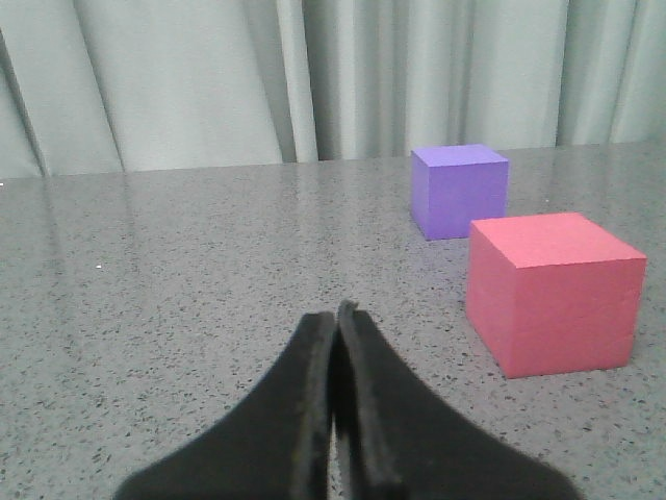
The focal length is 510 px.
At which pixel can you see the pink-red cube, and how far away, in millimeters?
(551, 293), 227 millimeters

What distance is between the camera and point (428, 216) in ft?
1.284

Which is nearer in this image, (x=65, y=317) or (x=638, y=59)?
(x=65, y=317)

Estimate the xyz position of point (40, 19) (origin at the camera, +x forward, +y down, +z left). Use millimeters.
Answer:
(557, -225, 319)

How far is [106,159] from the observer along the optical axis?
24.87 inches

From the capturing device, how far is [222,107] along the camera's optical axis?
0.620 m

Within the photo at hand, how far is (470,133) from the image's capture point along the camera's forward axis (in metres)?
0.687

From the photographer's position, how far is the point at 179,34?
58.8 cm

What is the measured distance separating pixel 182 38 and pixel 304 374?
583 millimetres

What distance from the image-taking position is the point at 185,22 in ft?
1.915

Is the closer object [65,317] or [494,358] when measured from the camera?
[494,358]

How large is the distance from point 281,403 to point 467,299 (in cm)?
22.9

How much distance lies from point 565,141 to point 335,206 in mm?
374

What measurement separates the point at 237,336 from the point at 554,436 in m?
0.164

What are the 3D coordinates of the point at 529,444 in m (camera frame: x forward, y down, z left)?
(0.205, 0.086, -0.078)

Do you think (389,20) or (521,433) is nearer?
(521,433)

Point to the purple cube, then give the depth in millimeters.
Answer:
(459,190), 384 millimeters

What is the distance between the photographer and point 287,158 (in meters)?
0.664

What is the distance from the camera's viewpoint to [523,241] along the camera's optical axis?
0.805 feet
